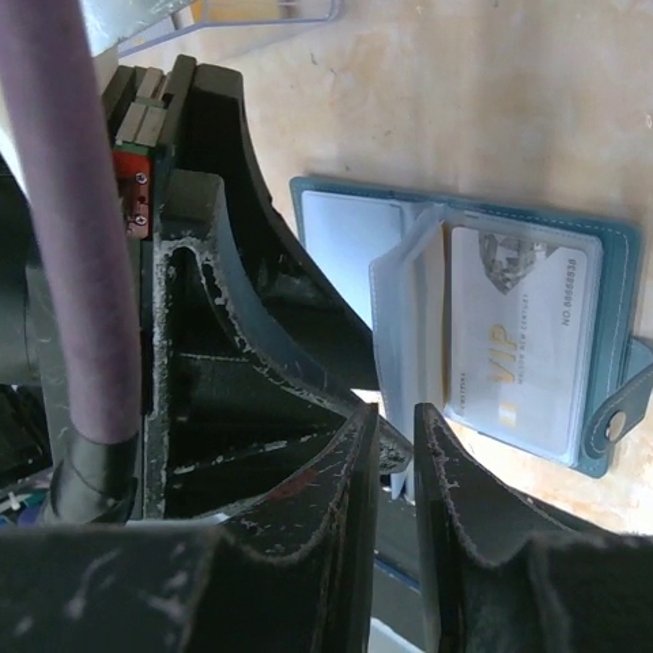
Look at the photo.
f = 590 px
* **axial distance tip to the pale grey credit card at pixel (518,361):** 58 millimetres
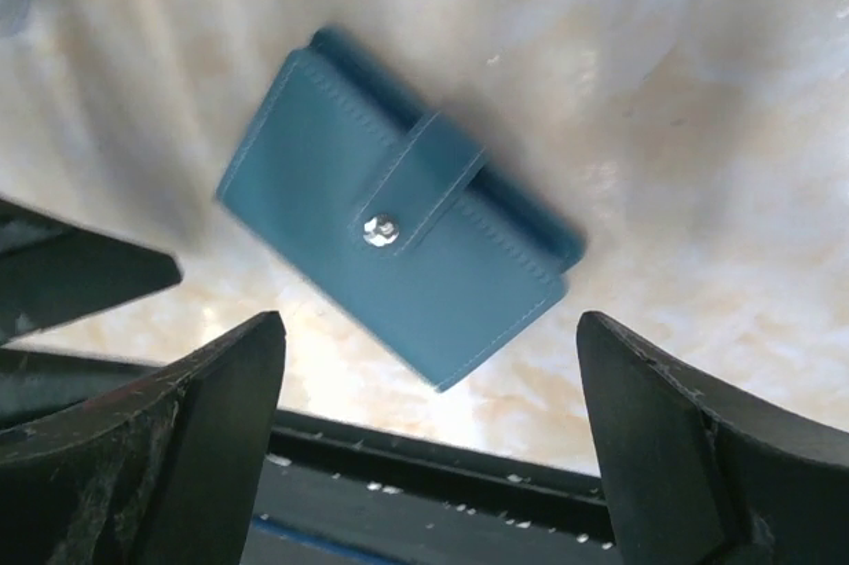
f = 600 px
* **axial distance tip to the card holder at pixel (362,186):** 46 millimetres
